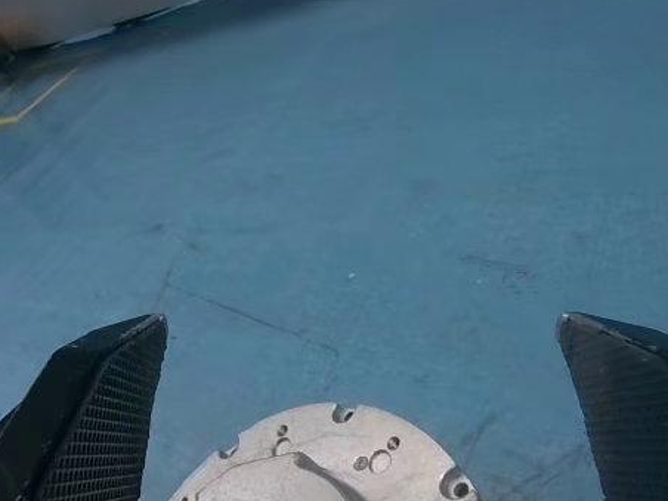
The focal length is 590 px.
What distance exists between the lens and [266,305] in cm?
23.5

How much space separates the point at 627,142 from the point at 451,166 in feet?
0.219

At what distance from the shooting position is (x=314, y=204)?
273mm

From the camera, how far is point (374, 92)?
327 millimetres

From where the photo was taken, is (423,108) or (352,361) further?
(423,108)

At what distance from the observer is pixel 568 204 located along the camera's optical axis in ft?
0.711

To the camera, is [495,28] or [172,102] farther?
[172,102]

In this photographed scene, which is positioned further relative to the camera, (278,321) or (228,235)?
(228,235)

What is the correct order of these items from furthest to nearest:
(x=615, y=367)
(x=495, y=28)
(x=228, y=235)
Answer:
(x=495, y=28)
(x=228, y=235)
(x=615, y=367)

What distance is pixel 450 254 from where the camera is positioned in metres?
0.219

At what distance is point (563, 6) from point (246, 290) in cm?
22.5

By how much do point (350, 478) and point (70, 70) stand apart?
26.44 inches

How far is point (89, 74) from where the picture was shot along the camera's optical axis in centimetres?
61.1

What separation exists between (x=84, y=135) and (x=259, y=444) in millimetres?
422

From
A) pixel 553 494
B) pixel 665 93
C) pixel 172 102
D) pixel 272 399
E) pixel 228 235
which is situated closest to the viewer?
pixel 553 494

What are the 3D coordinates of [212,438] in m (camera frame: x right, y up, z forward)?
(-0.042, -0.065, 0.197)

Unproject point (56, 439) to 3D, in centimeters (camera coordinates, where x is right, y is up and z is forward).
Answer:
(-3.1, -2.1, 6.1)

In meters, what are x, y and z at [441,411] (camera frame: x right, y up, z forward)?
(0.032, -0.048, 0.175)

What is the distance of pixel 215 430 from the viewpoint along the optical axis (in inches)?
7.85

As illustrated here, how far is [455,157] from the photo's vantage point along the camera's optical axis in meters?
0.259

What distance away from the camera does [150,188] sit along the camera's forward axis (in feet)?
1.164

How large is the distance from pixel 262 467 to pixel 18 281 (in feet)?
0.916
